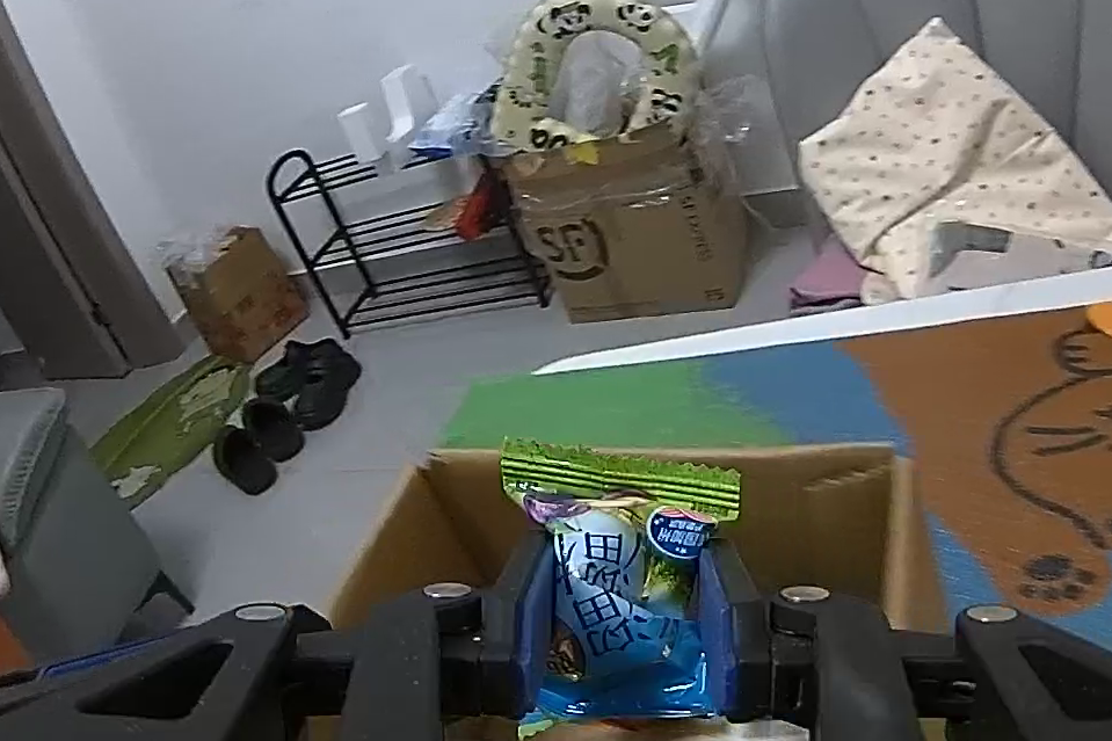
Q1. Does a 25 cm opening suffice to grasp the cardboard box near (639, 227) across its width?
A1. no

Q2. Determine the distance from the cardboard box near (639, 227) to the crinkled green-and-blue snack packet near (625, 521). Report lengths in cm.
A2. 157.4 cm

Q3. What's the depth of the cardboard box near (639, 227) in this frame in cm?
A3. 169.1 cm

